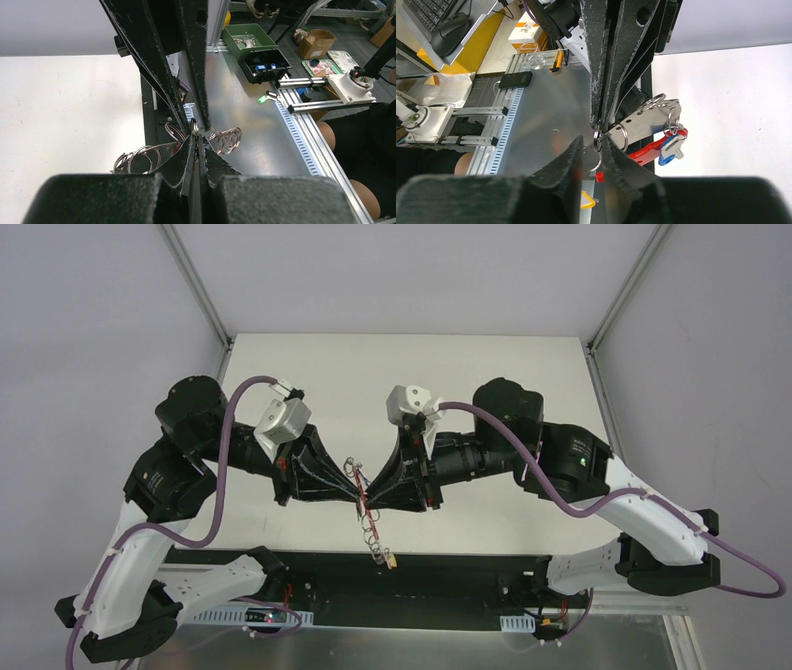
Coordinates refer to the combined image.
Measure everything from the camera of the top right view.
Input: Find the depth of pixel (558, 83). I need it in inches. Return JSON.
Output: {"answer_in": 30.7}
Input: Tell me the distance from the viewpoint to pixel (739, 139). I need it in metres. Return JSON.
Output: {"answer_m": 0.529}
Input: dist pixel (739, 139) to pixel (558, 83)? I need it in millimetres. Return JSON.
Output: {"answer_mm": 610}
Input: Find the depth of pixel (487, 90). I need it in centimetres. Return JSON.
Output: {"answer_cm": 205.6}
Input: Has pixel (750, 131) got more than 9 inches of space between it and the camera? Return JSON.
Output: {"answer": true}
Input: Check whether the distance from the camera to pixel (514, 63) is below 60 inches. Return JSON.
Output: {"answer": true}
